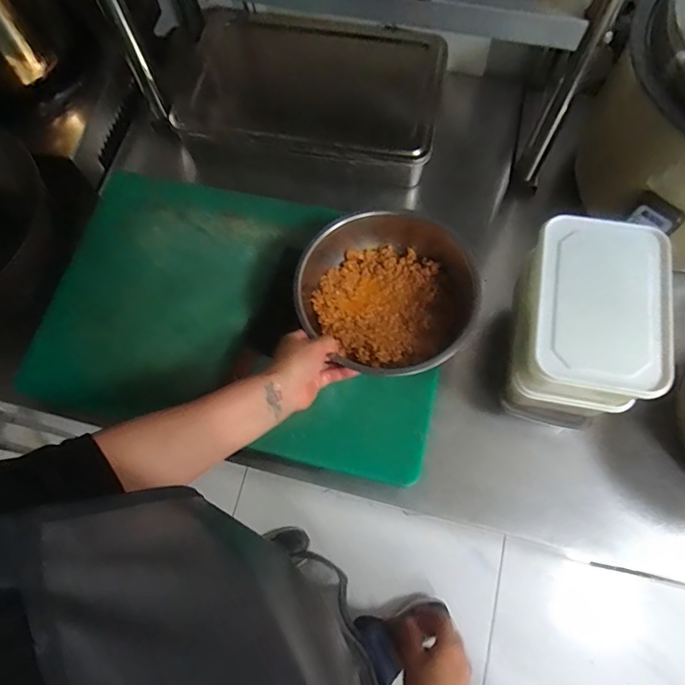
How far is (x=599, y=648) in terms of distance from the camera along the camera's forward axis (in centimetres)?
140.7

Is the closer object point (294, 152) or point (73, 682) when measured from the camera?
point (73, 682)

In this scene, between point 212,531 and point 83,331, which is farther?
point 83,331

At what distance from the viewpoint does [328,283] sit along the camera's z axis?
0.71 meters

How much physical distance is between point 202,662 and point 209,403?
0.27m

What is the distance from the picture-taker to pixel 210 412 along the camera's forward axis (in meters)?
0.48

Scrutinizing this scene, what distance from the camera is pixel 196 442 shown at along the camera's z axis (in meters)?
0.47

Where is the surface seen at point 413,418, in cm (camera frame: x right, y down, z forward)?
(9.7, 10.5, 64.3)

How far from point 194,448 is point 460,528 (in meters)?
1.16

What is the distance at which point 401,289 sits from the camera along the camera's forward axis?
2.335 ft

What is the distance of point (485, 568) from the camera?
4.374 ft

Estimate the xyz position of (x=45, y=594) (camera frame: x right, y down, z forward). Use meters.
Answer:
(-0.135, 0.115, 0.207)

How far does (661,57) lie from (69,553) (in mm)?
810

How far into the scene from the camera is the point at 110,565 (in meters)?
0.23

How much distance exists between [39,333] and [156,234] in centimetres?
23.9

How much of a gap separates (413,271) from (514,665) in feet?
4.77

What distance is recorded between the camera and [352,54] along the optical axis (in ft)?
2.94

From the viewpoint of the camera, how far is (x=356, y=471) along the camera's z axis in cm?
63.6

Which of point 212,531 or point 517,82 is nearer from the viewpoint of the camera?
point 212,531

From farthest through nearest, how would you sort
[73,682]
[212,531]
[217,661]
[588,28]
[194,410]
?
[588,28] > [194,410] > [212,531] > [217,661] > [73,682]

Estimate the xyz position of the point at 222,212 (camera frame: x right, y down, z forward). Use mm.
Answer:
(-203, -218, 803)

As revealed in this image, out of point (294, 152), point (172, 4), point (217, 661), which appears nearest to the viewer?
point (217, 661)

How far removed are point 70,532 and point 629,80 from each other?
82.8cm
